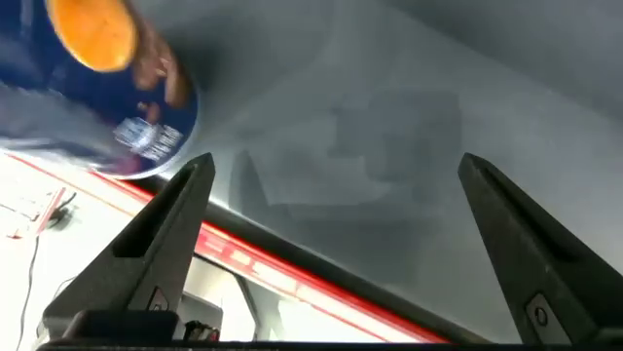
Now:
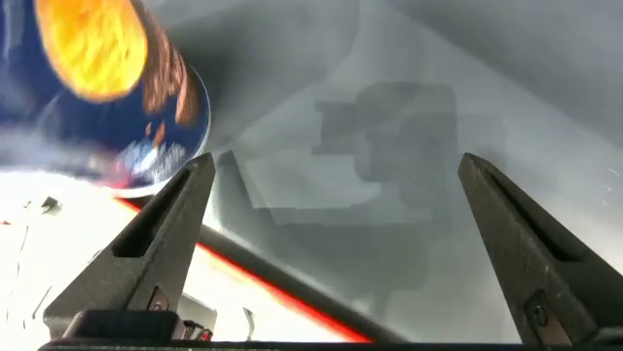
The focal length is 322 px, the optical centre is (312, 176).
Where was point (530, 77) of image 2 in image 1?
[468, 32]
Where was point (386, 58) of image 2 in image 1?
[327, 22]
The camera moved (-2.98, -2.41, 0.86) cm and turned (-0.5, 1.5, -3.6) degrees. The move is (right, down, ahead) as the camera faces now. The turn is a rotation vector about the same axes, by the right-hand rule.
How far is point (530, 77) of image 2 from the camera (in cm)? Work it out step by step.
Match in image 1: (468, 32)
Lens distortion: small
Without the rotation = (468, 32) rotated by (0.5, -1.5, 3.6) degrees = (467, 40)
Shift in x = 467 - 530 = -63 px
Pixels from centre = 467 - 312 = 155 px
Depth = (focal length * move right - pixels from centre * move ahead) / shift = (322 * (-2.98) - 155 * 0.86) / (-63) = (-959.56 - 133.3) / (-63) = -1092.86 / (-63) = 17.3 cm
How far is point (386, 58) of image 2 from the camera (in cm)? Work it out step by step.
Match in image 1: (327, 22)
Lens distortion: small
Without the rotation = (327, 22) rotated by (0.5, -1.5, 3.6) degrees = (328, 20)
Shift in x = 328 - 386 = -58 px
Pixels from centre = 328 - 312 = 16 px
Depth = (focal length * move right - pixels from centre * move ahead) / shift = (322 * (-2.98) - 16 * 0.86) / (-58) = (-959.56 - 13.76) / (-58) = -973.32 / (-58) = 16.8 cm
